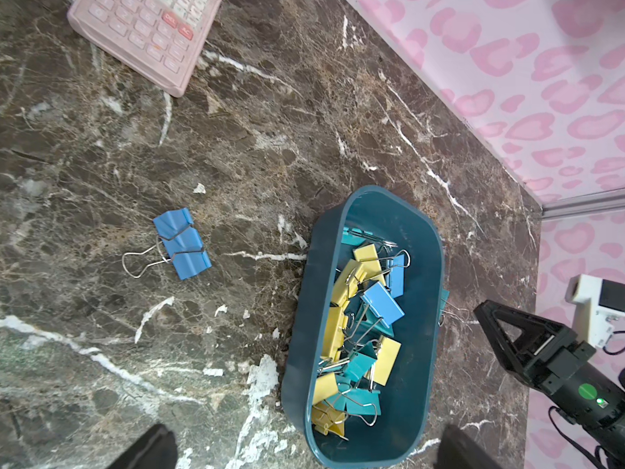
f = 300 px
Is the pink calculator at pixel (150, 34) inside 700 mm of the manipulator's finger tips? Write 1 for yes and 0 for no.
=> 1
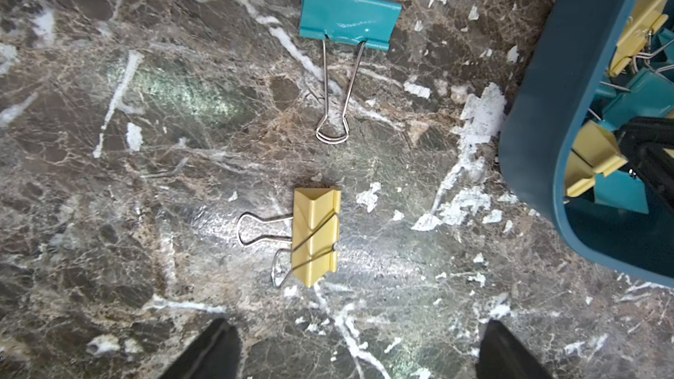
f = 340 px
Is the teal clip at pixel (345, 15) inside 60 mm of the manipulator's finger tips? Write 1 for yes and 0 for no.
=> 0
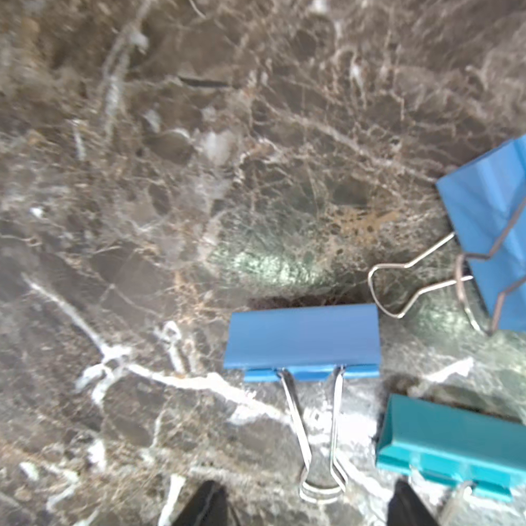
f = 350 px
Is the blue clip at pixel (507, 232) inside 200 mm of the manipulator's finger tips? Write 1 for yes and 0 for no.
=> 1
